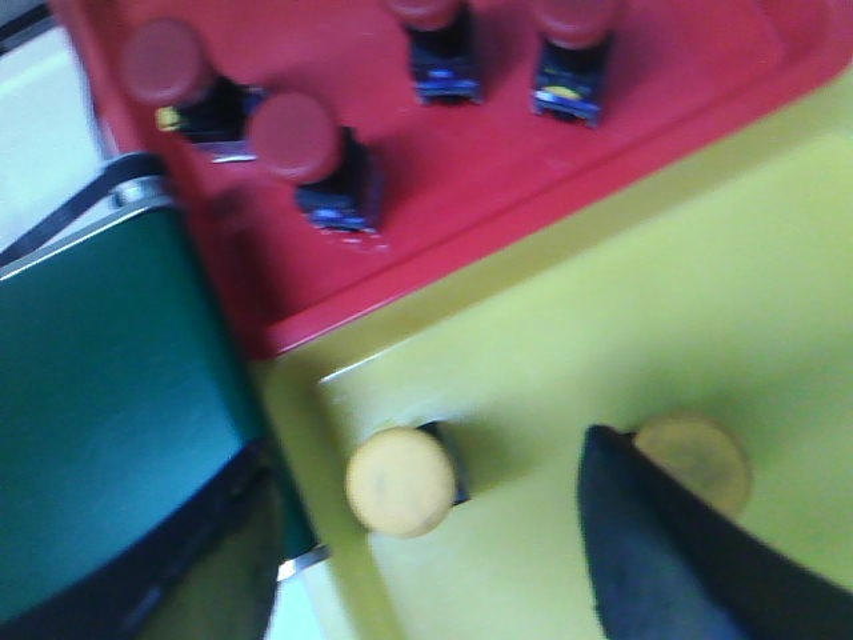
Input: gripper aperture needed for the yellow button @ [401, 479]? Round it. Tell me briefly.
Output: I'd estimate 4 centimetres.
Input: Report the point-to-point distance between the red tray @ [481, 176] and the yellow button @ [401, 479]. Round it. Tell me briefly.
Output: Estimated: 16 centimetres.
